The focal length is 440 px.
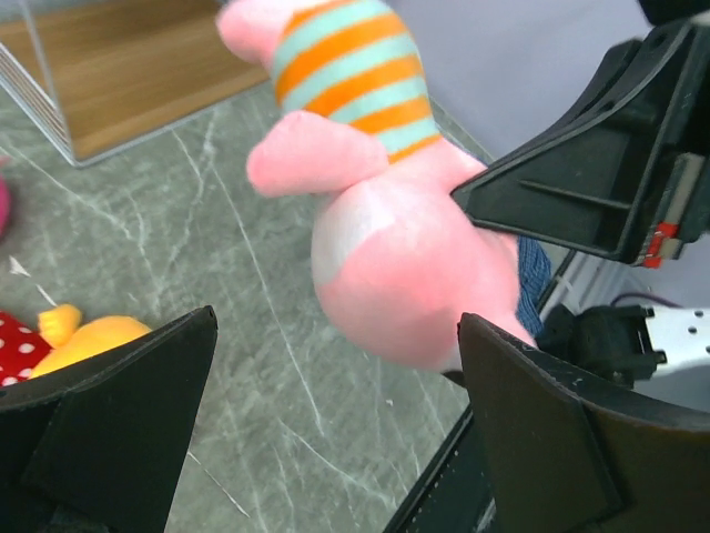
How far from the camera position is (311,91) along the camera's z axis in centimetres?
17.6

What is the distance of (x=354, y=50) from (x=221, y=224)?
1.143ft

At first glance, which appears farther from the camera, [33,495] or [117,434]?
[117,434]

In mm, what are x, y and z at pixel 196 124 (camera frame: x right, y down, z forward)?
(-191, -176, 526)

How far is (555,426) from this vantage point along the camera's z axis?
0.078m

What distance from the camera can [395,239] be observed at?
0.160 m

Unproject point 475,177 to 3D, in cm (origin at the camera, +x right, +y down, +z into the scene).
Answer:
(5.5, -4.2, 19.6)

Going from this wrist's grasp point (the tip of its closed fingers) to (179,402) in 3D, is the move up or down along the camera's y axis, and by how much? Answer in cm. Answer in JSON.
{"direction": "down", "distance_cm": 1.9}

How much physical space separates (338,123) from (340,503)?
1.222 ft

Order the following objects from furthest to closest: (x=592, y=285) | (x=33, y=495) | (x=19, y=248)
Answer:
(x=592, y=285)
(x=19, y=248)
(x=33, y=495)

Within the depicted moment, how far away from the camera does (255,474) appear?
1.303 feet

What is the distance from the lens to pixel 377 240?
16.0 centimetres

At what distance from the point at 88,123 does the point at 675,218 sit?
52.7cm

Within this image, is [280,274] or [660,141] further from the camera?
[280,274]

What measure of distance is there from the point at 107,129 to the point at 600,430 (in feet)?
1.768

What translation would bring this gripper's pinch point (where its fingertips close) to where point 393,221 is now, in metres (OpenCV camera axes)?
(0.021, -0.035, 0.012)

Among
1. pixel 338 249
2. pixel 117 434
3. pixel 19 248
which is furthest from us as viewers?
pixel 19 248

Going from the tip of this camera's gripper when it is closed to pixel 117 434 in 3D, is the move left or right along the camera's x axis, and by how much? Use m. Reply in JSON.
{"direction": "left", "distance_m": 0.043}

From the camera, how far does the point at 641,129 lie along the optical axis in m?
0.187

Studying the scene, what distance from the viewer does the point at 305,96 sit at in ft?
0.580

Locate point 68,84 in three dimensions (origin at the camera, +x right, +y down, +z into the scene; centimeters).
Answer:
(-31.6, -20.4, 47.5)

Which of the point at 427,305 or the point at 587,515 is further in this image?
the point at 427,305

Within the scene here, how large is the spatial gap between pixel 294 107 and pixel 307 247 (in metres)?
0.337

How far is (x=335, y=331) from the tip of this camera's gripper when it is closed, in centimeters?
33.7

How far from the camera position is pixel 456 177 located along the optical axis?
0.194 metres

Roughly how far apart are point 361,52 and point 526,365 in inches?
5.39

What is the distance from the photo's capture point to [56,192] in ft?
1.425
